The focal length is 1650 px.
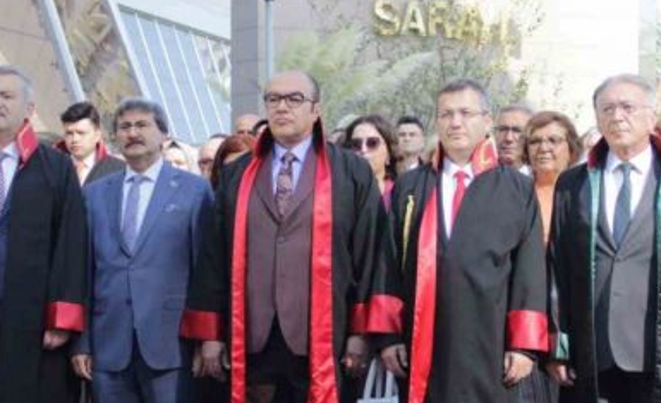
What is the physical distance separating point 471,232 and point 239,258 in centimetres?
104

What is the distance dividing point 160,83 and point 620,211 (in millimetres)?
37967

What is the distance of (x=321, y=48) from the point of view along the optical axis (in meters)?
27.5

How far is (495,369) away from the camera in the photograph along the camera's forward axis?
23.2 ft

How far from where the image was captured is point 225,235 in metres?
7.45

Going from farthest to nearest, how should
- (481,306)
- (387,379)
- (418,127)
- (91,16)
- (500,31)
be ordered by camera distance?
1. (500,31)
2. (91,16)
3. (418,127)
4. (387,379)
5. (481,306)

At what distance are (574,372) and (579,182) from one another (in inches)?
33.1

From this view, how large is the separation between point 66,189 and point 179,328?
84 cm

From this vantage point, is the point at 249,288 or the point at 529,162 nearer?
the point at 249,288

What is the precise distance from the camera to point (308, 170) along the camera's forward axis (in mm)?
7417

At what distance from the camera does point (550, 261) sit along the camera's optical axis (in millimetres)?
7370

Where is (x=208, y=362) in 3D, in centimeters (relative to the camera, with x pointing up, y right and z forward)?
(-72, -55, 740)

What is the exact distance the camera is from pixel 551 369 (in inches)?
284

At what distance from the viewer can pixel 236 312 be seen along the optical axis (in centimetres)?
728

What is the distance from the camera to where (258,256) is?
7317 mm

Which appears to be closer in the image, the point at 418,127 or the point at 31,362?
the point at 31,362

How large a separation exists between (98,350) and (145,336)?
0.27 m

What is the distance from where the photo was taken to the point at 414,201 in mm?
7261

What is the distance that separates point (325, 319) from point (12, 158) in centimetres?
173

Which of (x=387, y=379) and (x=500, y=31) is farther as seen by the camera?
(x=500, y=31)

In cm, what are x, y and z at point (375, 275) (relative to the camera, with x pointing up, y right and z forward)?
(-32, 20, 727)

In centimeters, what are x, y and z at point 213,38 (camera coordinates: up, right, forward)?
(540, -386, 5440)

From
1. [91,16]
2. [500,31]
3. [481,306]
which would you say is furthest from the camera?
[500,31]
